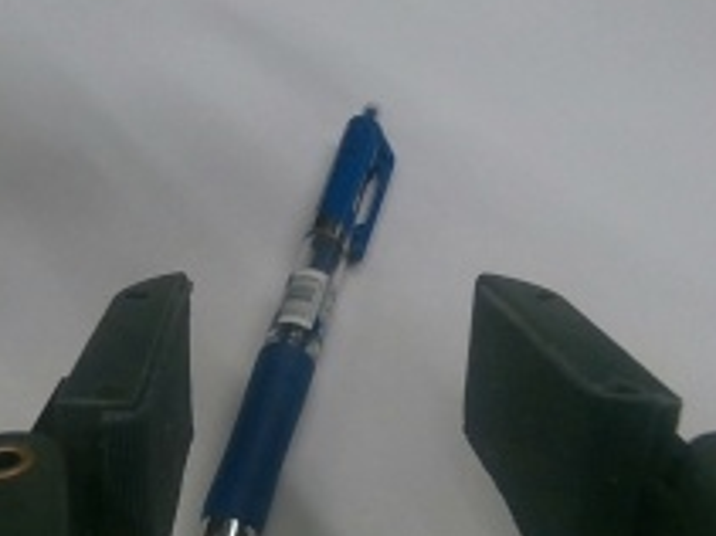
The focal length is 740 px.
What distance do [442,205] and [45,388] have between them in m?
0.110

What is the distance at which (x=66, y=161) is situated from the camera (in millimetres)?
192

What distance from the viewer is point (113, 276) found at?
16.6cm

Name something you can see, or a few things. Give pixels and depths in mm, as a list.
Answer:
- blue pen [290, 347]: 146 mm

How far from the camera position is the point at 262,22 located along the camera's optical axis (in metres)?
0.257

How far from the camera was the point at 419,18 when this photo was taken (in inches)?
10.68

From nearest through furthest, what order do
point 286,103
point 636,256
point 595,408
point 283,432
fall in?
point 595,408, point 283,432, point 636,256, point 286,103

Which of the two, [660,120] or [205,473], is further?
[660,120]

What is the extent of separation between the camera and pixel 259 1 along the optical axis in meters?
0.268

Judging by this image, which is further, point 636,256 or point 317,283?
point 636,256

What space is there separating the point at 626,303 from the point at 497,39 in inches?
4.83

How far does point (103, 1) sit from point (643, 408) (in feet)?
0.795

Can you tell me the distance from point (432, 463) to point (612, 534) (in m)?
0.067

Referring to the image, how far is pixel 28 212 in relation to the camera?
0.583ft

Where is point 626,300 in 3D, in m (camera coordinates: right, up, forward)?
(0.062, -0.008, 0.183)

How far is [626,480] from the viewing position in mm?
78

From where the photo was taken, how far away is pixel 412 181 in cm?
20.5

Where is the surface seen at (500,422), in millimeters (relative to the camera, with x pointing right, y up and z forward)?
(17, -19, 94)
